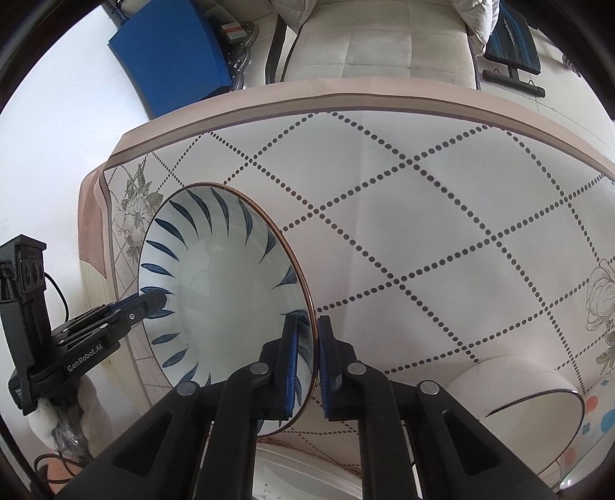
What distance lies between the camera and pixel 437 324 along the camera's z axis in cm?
11.6

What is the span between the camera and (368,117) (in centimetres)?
11.1

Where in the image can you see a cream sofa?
[377,42]

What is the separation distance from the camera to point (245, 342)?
162mm

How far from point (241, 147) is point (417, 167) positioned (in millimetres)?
117

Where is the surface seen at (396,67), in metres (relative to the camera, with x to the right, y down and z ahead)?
(0.172, -0.363, 0.309)

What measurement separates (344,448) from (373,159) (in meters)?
0.226

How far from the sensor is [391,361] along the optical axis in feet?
0.431

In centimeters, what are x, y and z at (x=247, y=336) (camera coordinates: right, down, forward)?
(-4.2, 5.4, 16.1)

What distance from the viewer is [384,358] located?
13.3 centimetres

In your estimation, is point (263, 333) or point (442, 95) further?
point (263, 333)

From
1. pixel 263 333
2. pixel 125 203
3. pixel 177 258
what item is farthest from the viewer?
pixel 125 203

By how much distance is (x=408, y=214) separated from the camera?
11.4cm

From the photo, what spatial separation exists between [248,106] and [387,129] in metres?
0.105

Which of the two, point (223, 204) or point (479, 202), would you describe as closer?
point (479, 202)

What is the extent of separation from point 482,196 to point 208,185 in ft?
0.504

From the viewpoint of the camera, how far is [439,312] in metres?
0.114

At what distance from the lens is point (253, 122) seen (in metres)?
0.143
